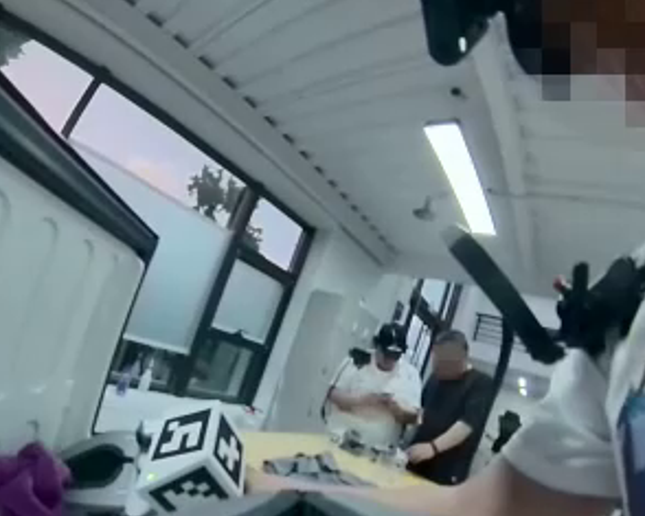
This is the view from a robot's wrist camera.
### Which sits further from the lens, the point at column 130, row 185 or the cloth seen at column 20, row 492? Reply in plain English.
The point at column 130, row 185.

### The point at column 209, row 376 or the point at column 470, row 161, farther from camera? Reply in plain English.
Looks like the point at column 209, row 376.

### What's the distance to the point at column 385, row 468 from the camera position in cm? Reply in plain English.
115 centimetres or so.

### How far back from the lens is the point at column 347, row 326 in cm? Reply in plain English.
Its depth is about 311 centimetres.

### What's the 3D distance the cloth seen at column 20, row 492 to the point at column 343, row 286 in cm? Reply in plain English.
I'd say 353 centimetres.

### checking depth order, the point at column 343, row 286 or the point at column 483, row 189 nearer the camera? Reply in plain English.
the point at column 483, row 189

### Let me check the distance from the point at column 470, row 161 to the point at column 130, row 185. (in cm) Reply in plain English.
They're about 222 centimetres apart.

